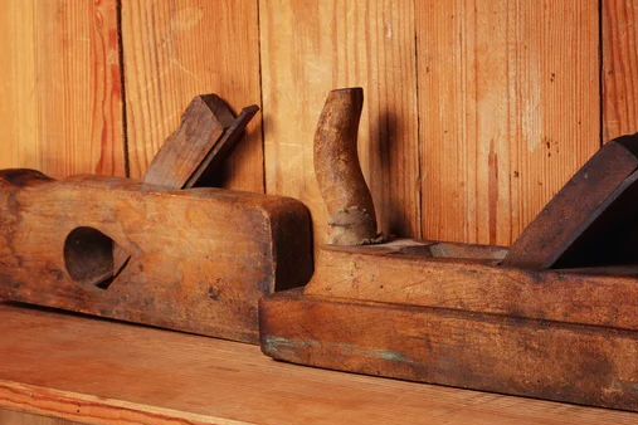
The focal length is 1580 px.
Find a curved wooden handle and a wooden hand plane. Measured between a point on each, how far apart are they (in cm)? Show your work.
Curved wooden handle: at (344, 170), depth ≈ 89.0 cm
Wooden hand plane: at (520, 293), depth ≈ 78.9 cm
Offset in the image plane ≈ 11.2 cm
Depth offset = 89.0 − 78.9 = 10.1 cm
Distance = √(offset in the image plane² + depth offset²) = √(11.2² + 10.1²) = 15.1 cm
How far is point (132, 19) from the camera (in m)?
1.015
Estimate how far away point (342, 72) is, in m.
0.930
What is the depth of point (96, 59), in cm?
103.5
